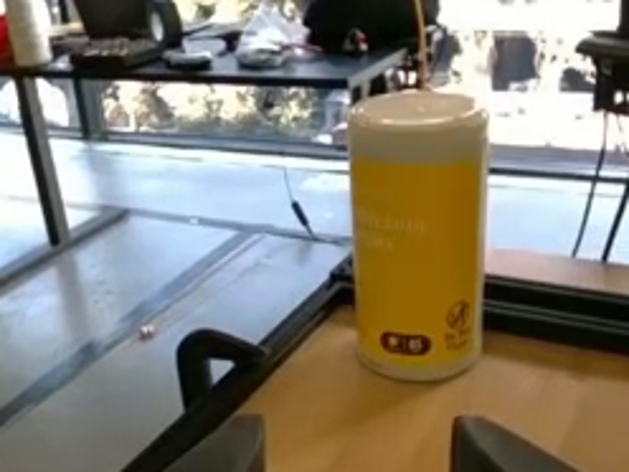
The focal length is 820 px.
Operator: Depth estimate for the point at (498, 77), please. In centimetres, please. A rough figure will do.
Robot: 327
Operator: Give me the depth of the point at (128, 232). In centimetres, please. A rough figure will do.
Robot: 323
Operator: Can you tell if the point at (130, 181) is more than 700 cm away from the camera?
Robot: Nope
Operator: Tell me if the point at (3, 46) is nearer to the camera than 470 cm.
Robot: Yep
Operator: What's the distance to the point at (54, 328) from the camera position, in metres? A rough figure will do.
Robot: 2.53
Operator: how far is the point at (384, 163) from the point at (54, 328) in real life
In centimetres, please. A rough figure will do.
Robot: 214
